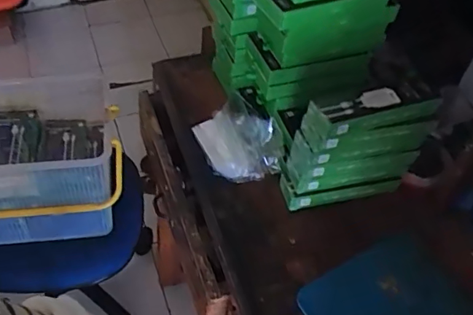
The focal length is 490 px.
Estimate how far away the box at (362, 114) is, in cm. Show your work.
Edges: (300, 127), (441, 99)
True span: about 17.5 cm
Apparent span = sqrt((441 - 300)^2 + (127 - 99)^2) = 144 px
Distance from the camera = focal length * true span / apparent span = 490 * 17.5 / 144 = 59.5 cm
